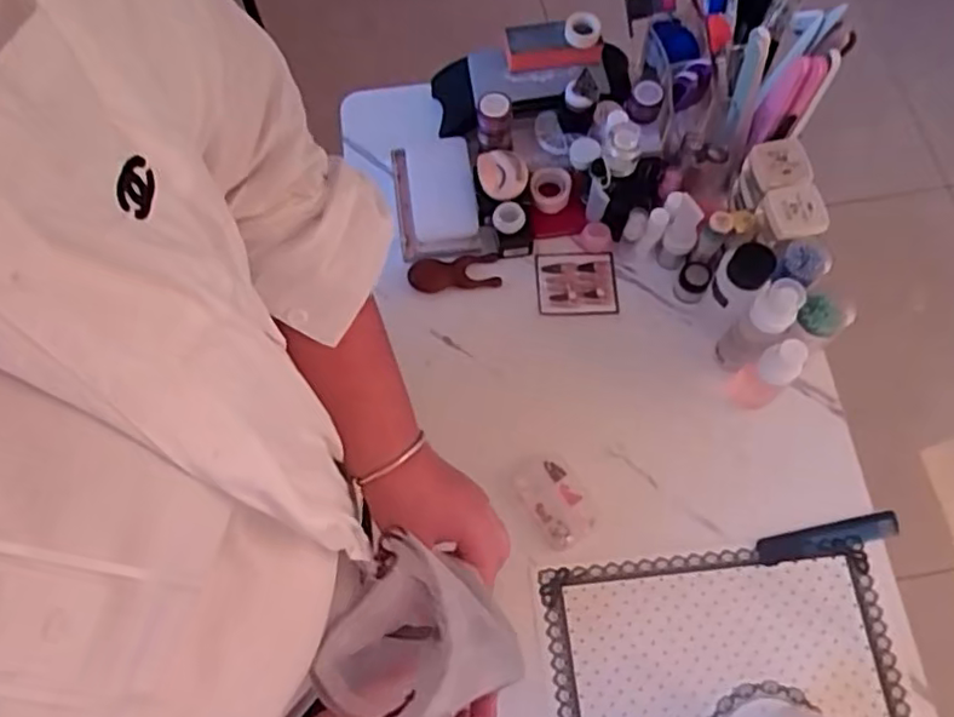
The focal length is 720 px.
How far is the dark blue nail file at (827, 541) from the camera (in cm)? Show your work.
Edge pixels: (756, 556), (898, 524)
Physical span ≈ 12.8 cm
Span in the image = √((898 − 756)² + (556 − 524)²) = 146 px
Distance = focal length × physical span ÷ span in the image = 720 × 12.8 ÷ 146 = 63.1 cm
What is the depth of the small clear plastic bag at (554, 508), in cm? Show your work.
Edge pixels: (530, 458), (581, 539)
Physical span ≈ 8.6 cm
Span in the image = √((581 − 530)² + (539 − 458)²) = 96 px
Distance = focal length × physical span ÷ span in the image = 720 × 8.6 ÷ 96 = 64.5 cm
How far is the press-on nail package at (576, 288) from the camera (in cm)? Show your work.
Edge pixels: (536, 283), (616, 283)
Physical span ≈ 8.0 cm
Span in the image = 616 − 536 = 80 px
Distance = focal length × physical span ÷ span in the image = 720 × 8.0 ÷ 80 = 72.0 cm
